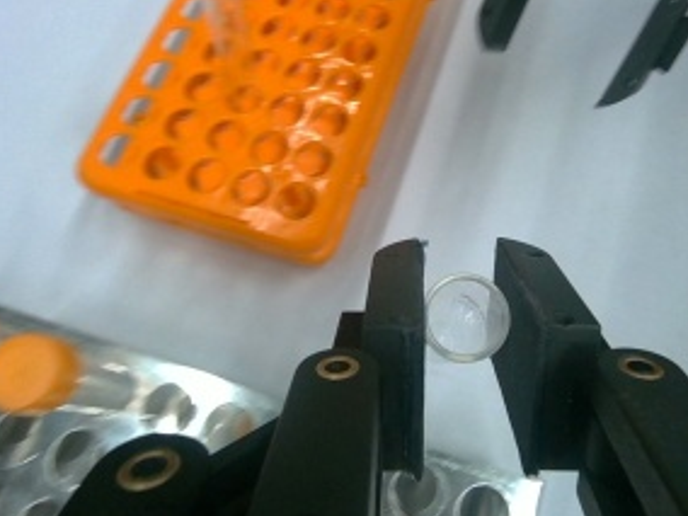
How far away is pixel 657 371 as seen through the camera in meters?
0.066

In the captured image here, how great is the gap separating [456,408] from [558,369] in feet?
0.628

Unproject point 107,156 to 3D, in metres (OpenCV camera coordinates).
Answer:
(-0.115, -0.050, 0.274)

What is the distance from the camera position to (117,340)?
11.14 inches

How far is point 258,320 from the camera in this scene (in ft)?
0.917

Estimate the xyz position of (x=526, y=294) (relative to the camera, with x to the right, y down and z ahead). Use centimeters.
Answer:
(3.0, 0.6, 8.4)

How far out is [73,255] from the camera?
0.301m

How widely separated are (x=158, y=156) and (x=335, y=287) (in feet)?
0.351

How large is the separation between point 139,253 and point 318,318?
104mm

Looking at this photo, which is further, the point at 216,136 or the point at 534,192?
the point at 534,192

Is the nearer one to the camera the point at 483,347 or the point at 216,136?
the point at 483,347

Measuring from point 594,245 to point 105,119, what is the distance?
259 millimetres

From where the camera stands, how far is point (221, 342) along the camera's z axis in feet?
0.910

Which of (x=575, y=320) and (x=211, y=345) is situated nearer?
(x=575, y=320)

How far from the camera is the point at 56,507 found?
191mm

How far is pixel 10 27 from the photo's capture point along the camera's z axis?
0.356 meters

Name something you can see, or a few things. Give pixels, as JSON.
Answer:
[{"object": "clear tube", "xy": [466, 320]}]

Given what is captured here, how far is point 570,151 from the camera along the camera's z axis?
29.4cm
